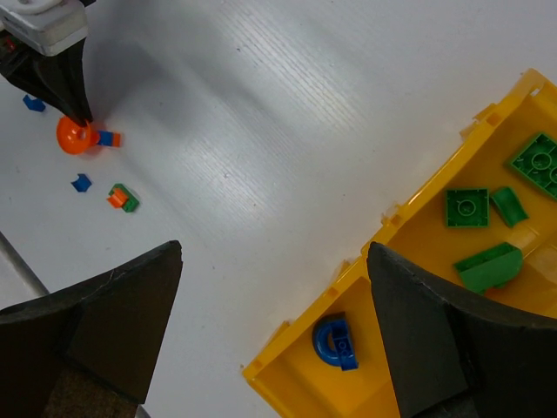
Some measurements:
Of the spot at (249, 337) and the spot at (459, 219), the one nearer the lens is the spot at (459, 219).
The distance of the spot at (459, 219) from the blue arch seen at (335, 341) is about 6.0 in.
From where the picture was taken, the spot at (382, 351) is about 12.6 in away.
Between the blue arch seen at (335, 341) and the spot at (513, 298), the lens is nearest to the spot at (513, 298).
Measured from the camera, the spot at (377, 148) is 12.2 in away.
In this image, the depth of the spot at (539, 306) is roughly 9.1 in.
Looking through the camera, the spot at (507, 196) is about 10.6 in away.
